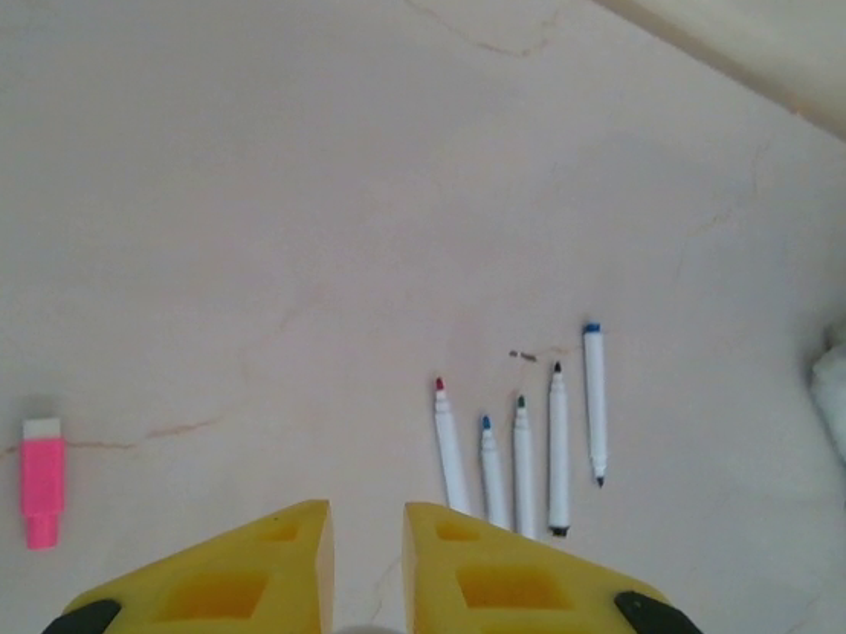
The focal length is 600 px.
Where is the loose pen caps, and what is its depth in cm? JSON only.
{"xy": [40, 477], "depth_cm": 19.3}
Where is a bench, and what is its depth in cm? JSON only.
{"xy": [326, 173], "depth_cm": 27.1}
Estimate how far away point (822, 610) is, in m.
0.415
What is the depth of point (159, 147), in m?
0.237
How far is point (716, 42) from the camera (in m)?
0.418
